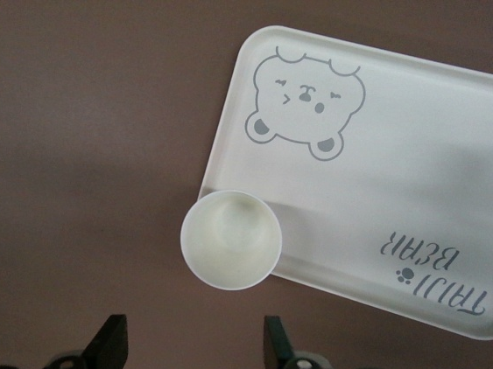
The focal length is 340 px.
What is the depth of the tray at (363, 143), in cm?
30.8
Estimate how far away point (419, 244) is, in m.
0.311
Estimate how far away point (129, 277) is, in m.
0.362
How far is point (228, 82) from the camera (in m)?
0.326
